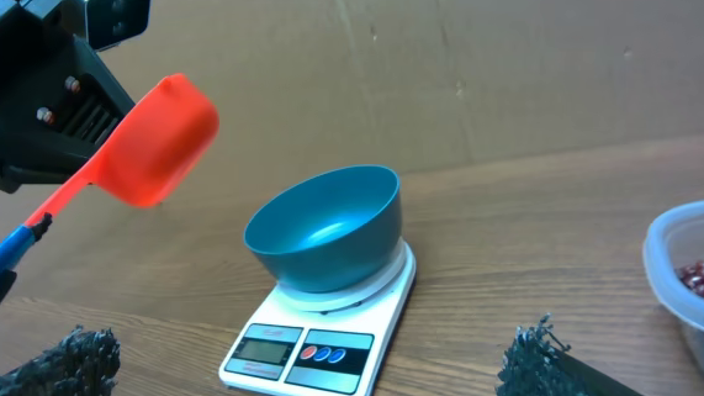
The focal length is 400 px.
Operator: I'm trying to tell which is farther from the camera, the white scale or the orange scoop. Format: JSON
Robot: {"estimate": "white scale"}
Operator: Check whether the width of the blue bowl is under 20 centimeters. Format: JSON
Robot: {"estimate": true}
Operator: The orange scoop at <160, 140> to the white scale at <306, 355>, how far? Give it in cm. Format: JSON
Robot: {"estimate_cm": 24.6}
